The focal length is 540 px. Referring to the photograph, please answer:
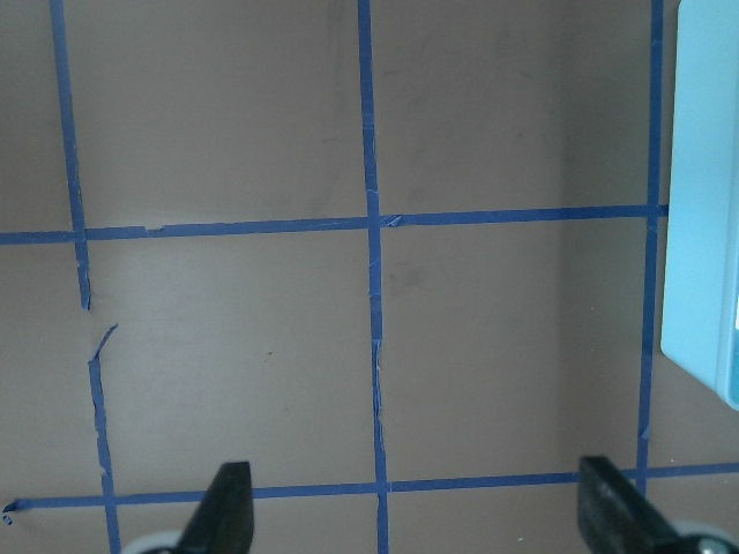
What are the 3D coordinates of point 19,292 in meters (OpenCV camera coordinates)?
(-0.300, 0.013, 0.456)

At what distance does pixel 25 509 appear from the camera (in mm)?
487

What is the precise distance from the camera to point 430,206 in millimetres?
453

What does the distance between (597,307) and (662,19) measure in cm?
24.2

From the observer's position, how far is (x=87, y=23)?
42.3 centimetres

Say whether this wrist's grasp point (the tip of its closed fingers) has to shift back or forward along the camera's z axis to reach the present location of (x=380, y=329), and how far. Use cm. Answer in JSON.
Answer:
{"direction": "forward", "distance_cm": 30.8}

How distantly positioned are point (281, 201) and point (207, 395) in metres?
0.183

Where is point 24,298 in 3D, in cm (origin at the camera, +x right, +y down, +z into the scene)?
(-29.6, 1.8, 45.6)

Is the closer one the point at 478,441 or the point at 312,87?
the point at 312,87

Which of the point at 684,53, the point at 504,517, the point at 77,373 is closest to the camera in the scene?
the point at 684,53

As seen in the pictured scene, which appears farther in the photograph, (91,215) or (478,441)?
(478,441)

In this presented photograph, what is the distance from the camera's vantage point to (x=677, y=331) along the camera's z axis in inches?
17.61

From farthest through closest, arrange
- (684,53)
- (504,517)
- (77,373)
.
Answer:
(504,517) > (77,373) > (684,53)

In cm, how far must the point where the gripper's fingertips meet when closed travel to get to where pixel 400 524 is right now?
37.9

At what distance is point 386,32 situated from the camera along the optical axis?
16.93 inches

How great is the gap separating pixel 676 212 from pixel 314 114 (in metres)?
0.310

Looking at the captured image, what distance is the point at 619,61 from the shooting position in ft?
1.436

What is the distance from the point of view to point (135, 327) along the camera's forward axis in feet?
1.519

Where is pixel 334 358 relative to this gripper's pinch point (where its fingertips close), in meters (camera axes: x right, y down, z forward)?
(-0.045, 0.014, 0.311)

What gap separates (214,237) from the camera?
17.81 inches

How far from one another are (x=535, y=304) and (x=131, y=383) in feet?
1.182

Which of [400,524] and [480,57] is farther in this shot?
[400,524]

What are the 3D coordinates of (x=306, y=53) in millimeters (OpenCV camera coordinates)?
(-52, -180, 431)

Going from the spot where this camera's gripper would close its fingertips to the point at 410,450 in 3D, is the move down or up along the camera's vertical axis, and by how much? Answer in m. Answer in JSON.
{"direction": "down", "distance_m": 0.100}

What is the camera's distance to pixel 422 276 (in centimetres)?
46.2

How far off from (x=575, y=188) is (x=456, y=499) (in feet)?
0.977

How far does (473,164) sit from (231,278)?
22.6cm
